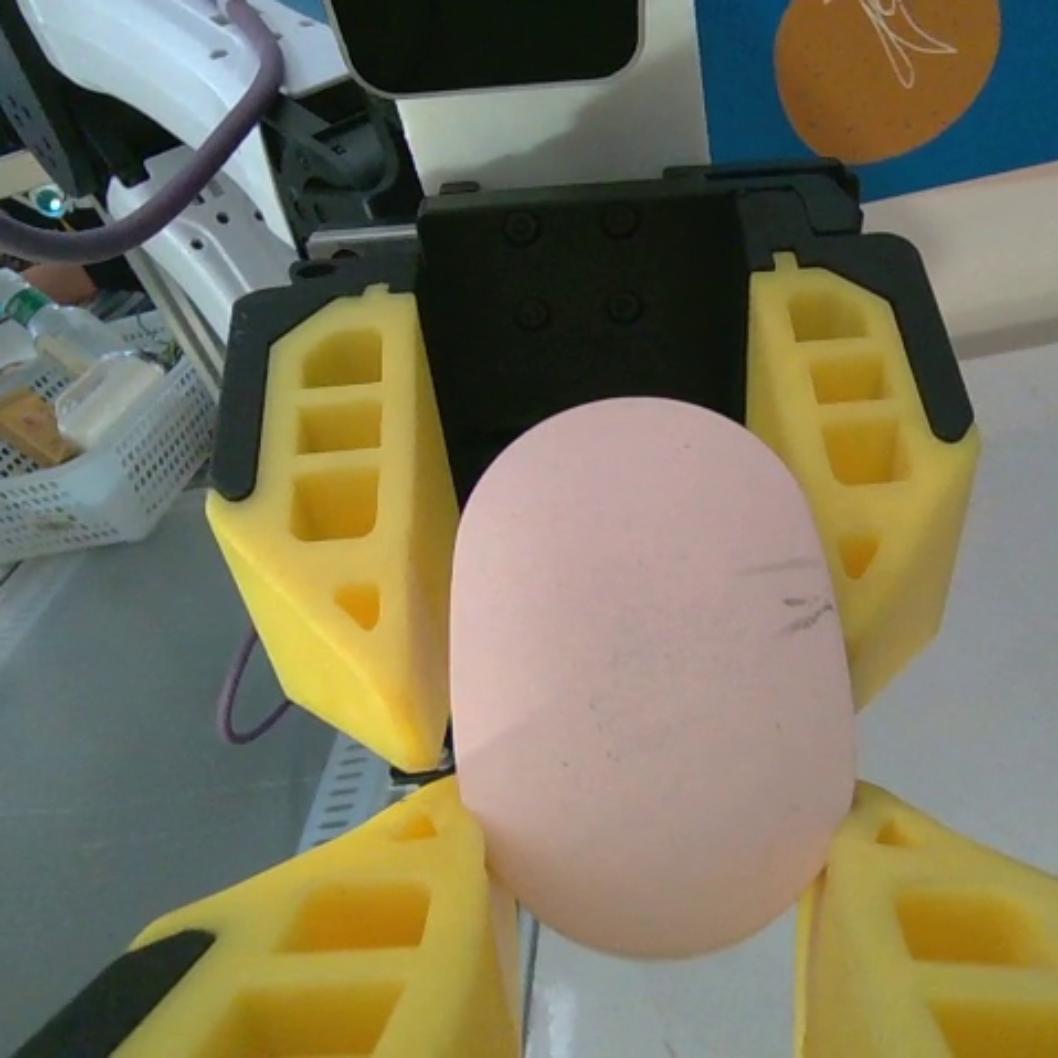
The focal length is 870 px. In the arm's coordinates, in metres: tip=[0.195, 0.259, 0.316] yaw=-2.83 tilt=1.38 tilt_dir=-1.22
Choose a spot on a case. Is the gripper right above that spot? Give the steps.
Case: at (654, 663)
Where the gripper would land: (664, 838)
Error right in the image ≈ 0.004 m
Error up in the image ≈ 0.005 m
Image right, in the arm's axes = (cos(yaw), sin(yaw)) = (cos(-2.83), sin(-2.83)) = (-0.952, -0.307)
Image up, in the arm's axes = (-sin(yaw), cos(yaw)) = (0.307, -0.952)
Move = error right * image right + error up * image up = 0.004 * (-0.952, -0.307) + 0.005 * (0.307, -0.952) = (-0.002, -0.006) m
Goal = tip + move = (0.195, 0.259) + (-0.002, -0.006) = (0.193, 0.253) m
Length of the move = sqrt((-0.002)^2 + (-0.006)^2) = 0.006 m
Lined up (within 0.02 m)? 0.006 < 0.02, so yes
